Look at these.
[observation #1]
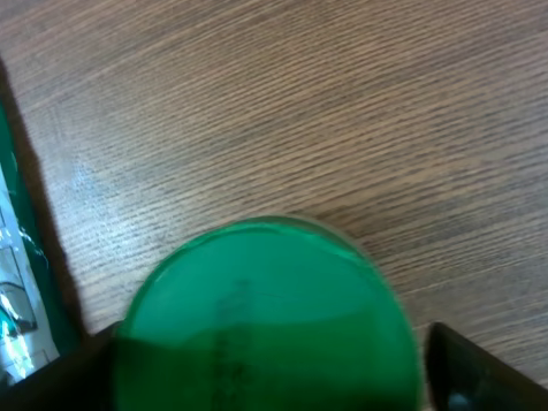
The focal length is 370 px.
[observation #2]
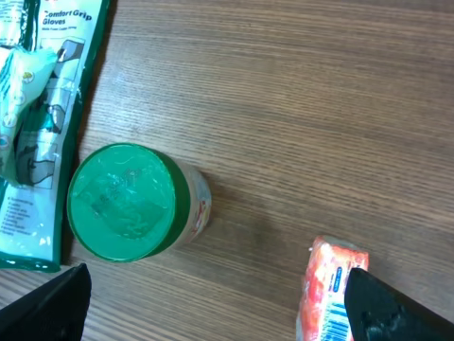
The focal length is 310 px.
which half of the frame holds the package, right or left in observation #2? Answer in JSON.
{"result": "right"}

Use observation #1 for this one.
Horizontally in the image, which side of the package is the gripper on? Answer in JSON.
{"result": "right"}

